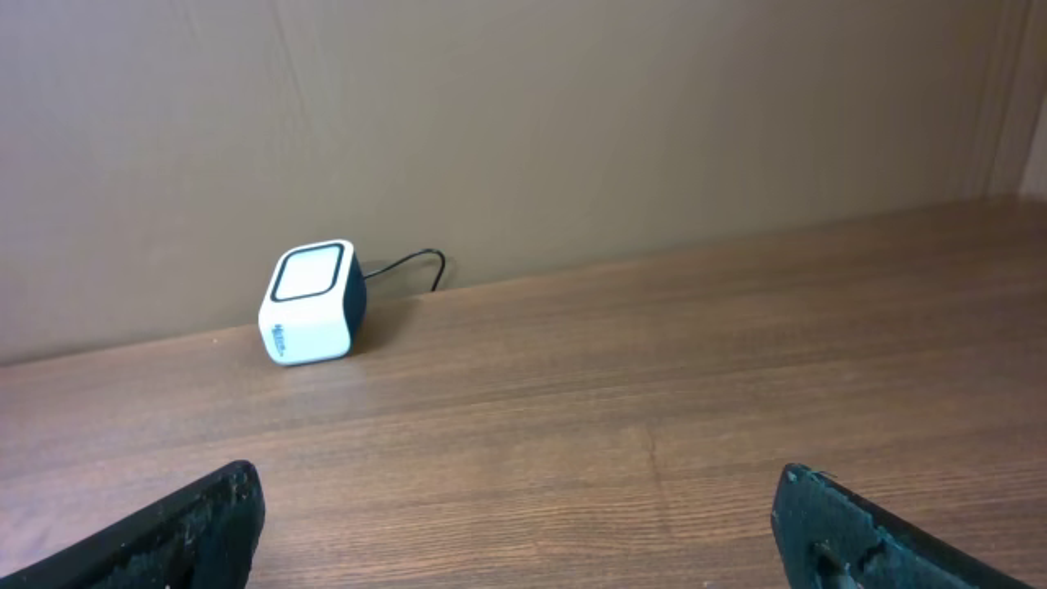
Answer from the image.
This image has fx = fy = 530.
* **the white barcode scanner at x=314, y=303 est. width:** 10.7 cm.
